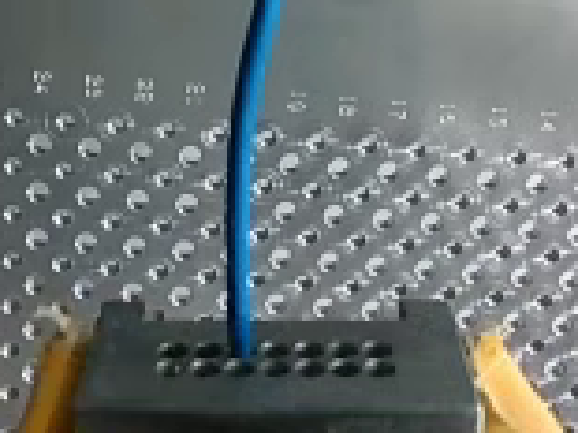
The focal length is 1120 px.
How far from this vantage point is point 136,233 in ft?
1.492

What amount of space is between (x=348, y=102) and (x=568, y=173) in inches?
3.67

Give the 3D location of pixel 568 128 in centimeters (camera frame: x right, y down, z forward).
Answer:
(11.0, -3.5, 44.7)

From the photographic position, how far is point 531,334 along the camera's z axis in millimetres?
473

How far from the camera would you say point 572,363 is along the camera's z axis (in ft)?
1.569

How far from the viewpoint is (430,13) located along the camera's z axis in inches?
16.97

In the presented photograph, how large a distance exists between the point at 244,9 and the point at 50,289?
0.460 ft

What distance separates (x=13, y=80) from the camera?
0.434 m

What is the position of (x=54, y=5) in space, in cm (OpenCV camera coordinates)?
(-9.0, -8.0, 42.6)

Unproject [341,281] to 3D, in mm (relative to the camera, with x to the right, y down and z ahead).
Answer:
(22, 27, 464)

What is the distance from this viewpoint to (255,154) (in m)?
0.447

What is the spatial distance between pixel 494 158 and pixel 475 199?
18mm

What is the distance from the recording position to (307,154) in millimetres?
447

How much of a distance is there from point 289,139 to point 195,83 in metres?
0.043

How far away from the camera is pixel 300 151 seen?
0.446m

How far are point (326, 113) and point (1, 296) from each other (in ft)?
0.504

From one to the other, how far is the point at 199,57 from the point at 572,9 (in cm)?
14.4

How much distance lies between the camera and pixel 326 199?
1.485ft
